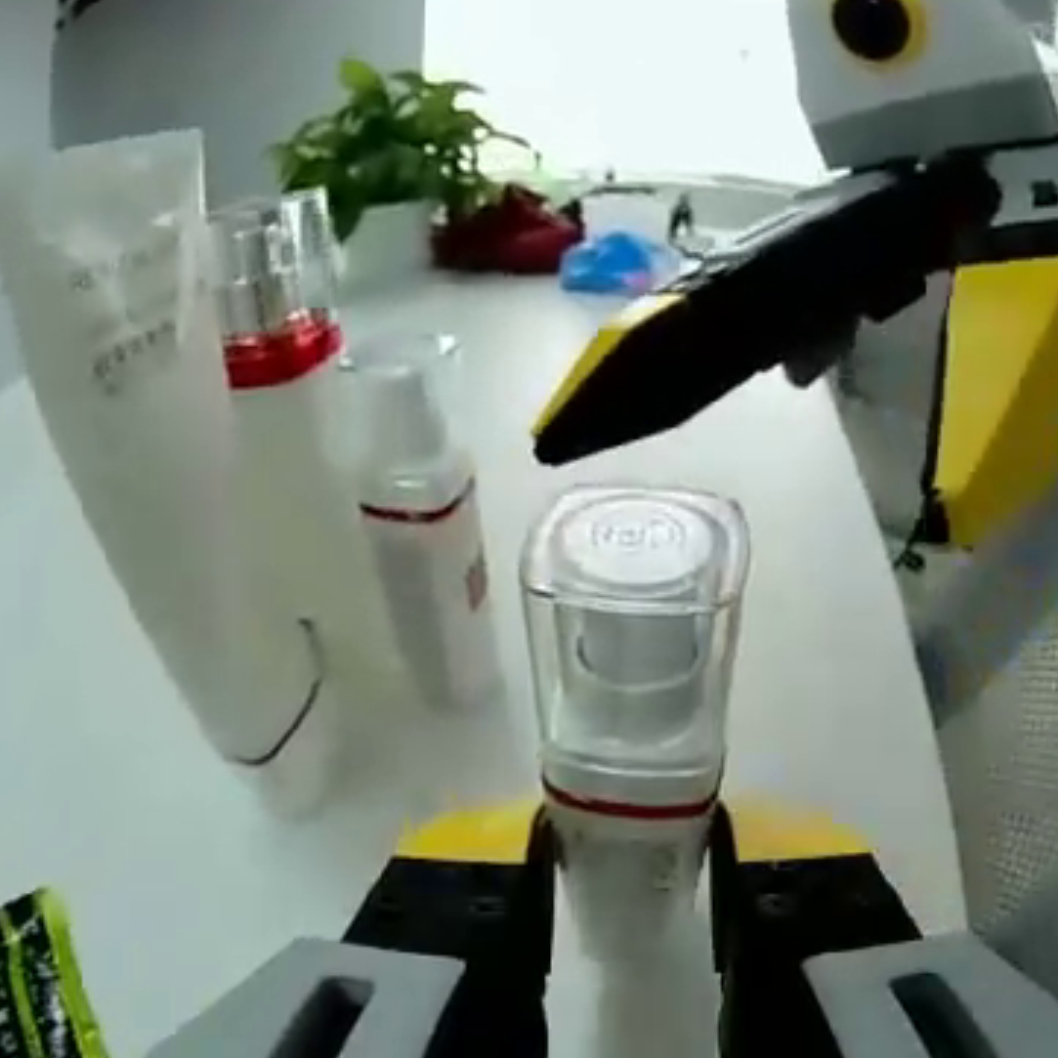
Please work out how wide the white bottle at (417, 496) is. [m] Reply in plain English.

Around 0.031m, I'd say.

What distance is there between the potted plant at (391, 159) and the white bottle at (417, 496) (m)? Reply in plain English.

Close to 0.793m.

Range to the potted plant at (391, 159) (m)? Reply in plain English.

The potted plant at (391, 159) sits about 0.705m away.

